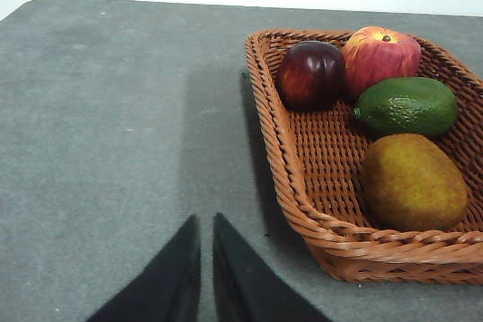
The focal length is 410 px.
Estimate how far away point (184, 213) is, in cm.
28.6
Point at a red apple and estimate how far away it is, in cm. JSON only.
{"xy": [380, 57], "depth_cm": 36.5}
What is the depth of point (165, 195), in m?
0.301
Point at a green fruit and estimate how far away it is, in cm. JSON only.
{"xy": [407, 105], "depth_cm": 32.6}
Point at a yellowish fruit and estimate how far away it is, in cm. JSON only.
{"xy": [413, 182], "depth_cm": 25.3}
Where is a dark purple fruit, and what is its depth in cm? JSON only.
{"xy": [310, 74], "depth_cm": 36.3}
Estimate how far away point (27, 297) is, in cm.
22.7
